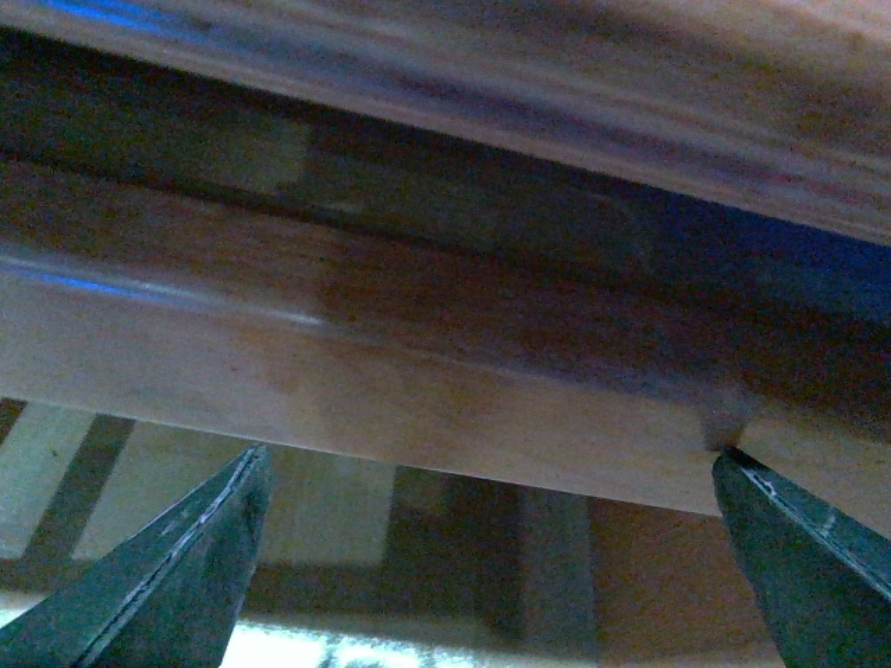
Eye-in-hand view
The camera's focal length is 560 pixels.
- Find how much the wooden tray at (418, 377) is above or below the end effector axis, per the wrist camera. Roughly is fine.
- Offset is 2 centimetres up.
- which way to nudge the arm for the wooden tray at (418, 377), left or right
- Hmm, left.
